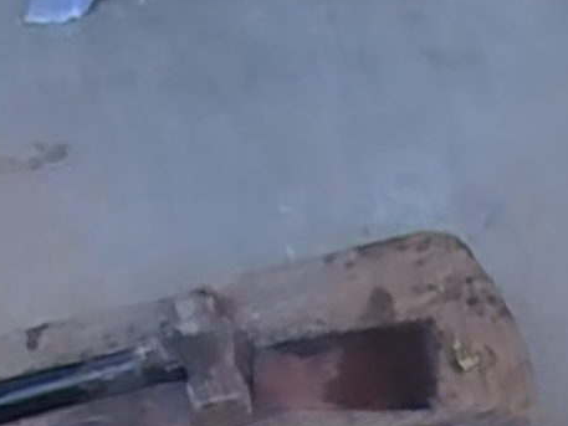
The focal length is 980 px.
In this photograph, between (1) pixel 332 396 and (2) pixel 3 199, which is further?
(2) pixel 3 199

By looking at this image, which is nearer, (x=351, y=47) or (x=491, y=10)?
(x=351, y=47)

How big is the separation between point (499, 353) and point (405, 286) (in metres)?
0.08

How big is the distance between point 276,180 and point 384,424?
15.29 inches

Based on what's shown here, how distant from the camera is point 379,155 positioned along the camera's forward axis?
1.02m

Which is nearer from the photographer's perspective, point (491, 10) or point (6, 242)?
point (6, 242)

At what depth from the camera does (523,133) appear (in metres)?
1.09

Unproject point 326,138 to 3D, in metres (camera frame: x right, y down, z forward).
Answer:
(0.042, -0.076, 1.018)

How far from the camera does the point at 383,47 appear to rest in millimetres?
1121

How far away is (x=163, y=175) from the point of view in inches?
38.20

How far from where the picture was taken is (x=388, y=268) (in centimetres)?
72.3

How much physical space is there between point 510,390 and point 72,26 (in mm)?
847

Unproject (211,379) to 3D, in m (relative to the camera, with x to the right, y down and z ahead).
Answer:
(-0.045, 0.104, 0.605)

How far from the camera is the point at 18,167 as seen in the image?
39.70 inches

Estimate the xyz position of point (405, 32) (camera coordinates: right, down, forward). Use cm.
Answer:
(13.9, -20.7, 115.5)

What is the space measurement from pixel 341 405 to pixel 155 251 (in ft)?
1.14

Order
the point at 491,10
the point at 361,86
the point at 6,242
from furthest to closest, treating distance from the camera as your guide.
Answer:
the point at 491,10, the point at 361,86, the point at 6,242

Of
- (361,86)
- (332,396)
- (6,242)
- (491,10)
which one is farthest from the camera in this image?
(491,10)

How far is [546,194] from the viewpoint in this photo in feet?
3.40

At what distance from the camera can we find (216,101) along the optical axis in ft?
3.45

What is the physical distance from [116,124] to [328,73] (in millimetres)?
248

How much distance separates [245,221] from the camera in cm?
96.5

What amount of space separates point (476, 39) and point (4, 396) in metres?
0.77
